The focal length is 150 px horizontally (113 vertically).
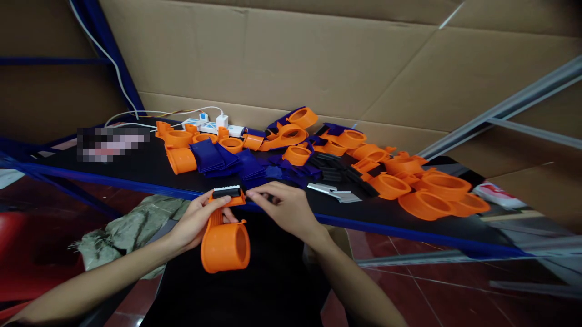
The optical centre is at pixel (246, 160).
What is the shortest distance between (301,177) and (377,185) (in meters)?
0.198

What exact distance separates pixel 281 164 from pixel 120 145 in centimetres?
46.6

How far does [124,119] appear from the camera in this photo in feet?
1.827

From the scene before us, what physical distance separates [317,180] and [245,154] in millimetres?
218

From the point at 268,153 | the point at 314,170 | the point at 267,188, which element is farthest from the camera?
the point at 268,153

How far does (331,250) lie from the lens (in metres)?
0.222

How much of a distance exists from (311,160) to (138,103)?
66.6 cm

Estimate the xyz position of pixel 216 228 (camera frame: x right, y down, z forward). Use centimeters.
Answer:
(-4.7, 14.1, 22.6)

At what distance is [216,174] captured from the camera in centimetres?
34.1

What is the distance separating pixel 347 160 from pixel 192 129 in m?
0.538

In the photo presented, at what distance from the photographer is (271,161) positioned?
433 mm

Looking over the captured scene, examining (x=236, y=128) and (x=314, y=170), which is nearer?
(x=314, y=170)

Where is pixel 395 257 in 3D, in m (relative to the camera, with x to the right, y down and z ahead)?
(0.536, 0.467, 0.524)

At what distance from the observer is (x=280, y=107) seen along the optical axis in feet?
1.571

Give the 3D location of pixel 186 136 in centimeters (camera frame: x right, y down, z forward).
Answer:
(-17.4, -9.3, 42.4)

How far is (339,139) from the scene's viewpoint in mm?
522

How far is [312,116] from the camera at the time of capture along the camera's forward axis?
432mm

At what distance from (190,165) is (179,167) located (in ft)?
0.073

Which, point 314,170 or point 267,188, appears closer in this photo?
point 267,188

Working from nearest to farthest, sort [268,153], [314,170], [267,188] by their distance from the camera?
[267,188] → [314,170] → [268,153]

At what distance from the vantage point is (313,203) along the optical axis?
1.368 feet

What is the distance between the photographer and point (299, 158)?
1.363 ft
